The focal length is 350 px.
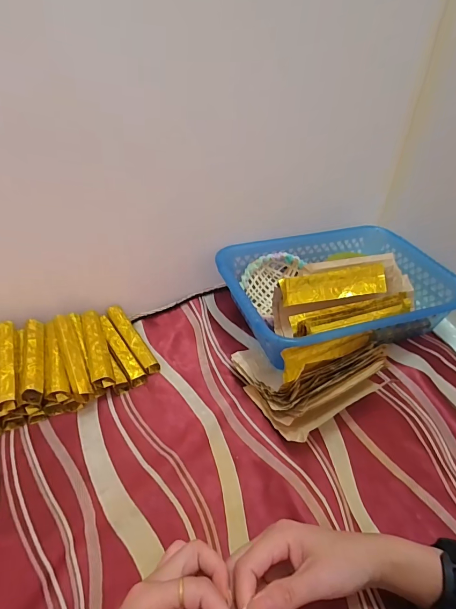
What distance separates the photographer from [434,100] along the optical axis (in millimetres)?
562

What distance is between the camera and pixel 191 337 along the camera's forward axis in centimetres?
54.3

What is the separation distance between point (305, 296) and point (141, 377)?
25.1 centimetres

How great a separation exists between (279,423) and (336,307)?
0.175 m

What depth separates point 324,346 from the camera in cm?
42.6

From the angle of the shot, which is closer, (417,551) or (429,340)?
(417,551)

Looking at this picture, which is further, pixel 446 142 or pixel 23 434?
pixel 446 142

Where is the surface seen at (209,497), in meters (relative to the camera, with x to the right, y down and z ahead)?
(-0.020, 0.208, 0.357)

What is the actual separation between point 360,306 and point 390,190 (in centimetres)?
31.5

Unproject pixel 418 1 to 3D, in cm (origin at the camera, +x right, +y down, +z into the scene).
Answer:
(27.3, -42.5, 55.4)

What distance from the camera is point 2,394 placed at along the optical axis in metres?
0.400

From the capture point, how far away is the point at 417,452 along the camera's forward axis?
390 mm

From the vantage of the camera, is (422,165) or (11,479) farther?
(422,165)

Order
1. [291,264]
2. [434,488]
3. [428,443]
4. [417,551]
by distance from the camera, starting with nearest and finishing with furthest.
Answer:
[417,551]
[434,488]
[428,443]
[291,264]

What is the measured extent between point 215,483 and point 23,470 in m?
0.217

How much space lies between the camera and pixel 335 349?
43.9cm

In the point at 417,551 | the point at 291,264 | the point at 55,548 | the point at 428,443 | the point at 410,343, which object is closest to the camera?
the point at 417,551

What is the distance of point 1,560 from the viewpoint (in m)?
0.312

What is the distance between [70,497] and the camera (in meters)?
0.358

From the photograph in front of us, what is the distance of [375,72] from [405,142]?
12.4cm

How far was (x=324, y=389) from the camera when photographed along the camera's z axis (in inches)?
15.70

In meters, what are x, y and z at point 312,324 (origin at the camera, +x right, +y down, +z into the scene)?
(0.108, 0.028, 0.447)

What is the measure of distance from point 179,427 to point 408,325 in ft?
1.126
